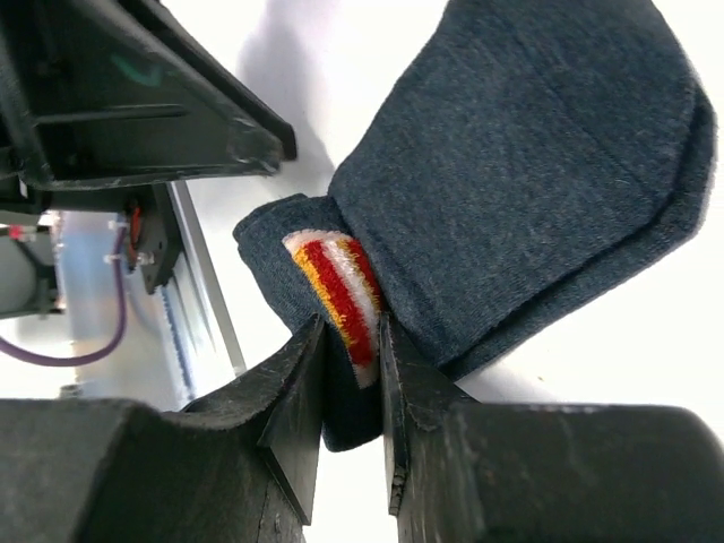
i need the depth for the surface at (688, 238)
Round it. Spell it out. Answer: Nine centimetres.
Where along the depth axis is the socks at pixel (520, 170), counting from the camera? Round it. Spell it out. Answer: Eleven centimetres.
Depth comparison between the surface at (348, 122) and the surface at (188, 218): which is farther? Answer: The surface at (188, 218).
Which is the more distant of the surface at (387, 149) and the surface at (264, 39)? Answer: The surface at (264, 39).
